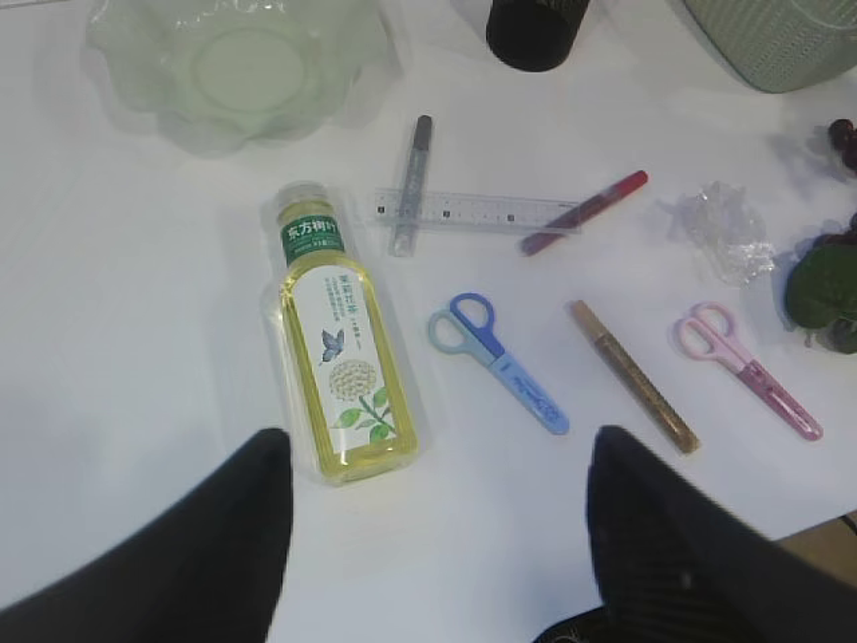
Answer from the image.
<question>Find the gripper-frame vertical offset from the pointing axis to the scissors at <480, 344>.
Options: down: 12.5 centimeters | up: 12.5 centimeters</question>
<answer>down: 12.5 centimeters</answer>
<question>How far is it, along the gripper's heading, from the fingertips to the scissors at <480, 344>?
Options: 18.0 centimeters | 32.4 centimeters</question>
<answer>32.4 centimeters</answer>
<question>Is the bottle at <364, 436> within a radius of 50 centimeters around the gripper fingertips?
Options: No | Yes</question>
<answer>Yes</answer>
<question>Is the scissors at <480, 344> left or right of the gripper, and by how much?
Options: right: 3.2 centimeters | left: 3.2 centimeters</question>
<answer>right: 3.2 centimeters</answer>
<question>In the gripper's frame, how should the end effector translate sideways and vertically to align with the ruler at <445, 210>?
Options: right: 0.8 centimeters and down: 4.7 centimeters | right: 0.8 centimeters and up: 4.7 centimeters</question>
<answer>right: 0.8 centimeters and down: 4.7 centimeters</answer>
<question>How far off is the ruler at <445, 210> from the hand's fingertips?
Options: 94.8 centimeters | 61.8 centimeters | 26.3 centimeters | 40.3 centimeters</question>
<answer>40.3 centimeters</answer>
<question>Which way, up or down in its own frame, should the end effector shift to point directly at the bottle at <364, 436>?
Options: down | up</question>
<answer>down</answer>
